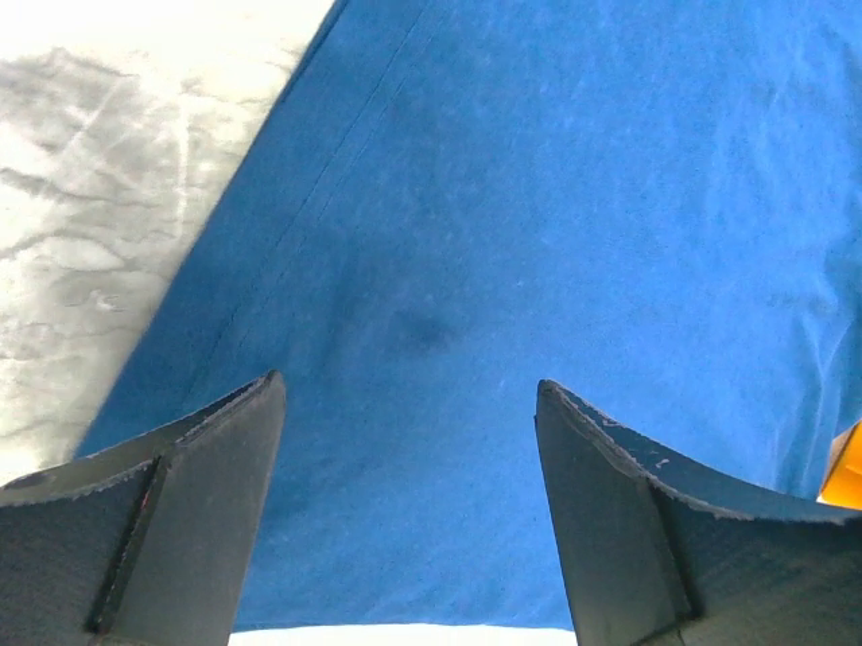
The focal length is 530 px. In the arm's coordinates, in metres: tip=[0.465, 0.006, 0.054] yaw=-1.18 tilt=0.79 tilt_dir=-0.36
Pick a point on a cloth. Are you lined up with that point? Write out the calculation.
Cloth: pixel (489, 198)
Going straight down, the gripper lands at: (349, 347)
Error right in the picture ~ 0.056 m
Error up in the picture ~ 0.046 m
Picture right, in the arm's axes = (cos(yaw), sin(yaw)) = (cos(-1.18), sin(-1.18)) = (0.381, -0.925)
Picture up, in the arm's axes = (-sin(yaw), cos(yaw)) = (0.925, 0.381)
Move = error right * picture right + error up * picture up = 0.056 * (0.381, -0.925) + 0.046 * (0.925, 0.381) = (0.064, -0.034) m
New position = tip + move = (0.465, 0.006) + (0.064, -0.034) = (0.529, -0.028) m
Distance to move = sqrt(0.064**2 + (-0.034)**2) = 0.072 m
Lined up (within 0.02 m)? 0.072 >= 0.02, so no
